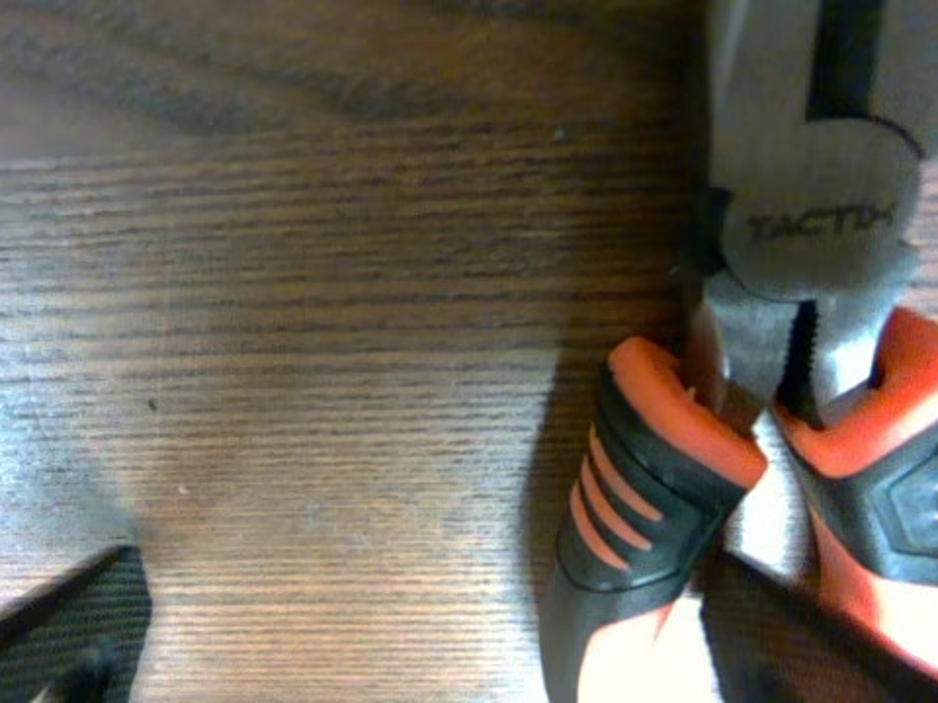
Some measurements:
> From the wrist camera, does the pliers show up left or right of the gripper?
Right.
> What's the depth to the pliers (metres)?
0.048 m.
